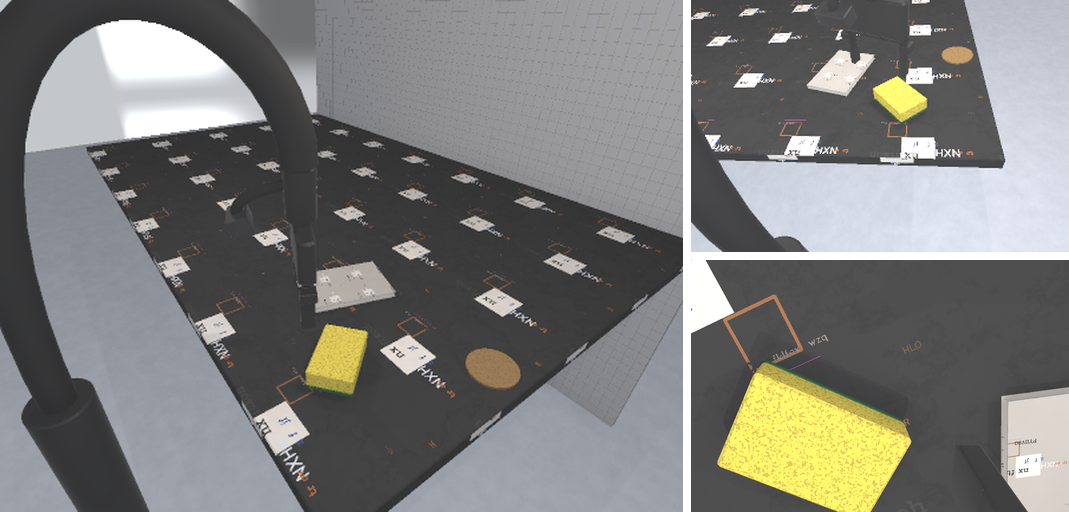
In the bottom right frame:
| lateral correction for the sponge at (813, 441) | Left. |
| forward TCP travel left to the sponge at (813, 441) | 10 centimetres. |
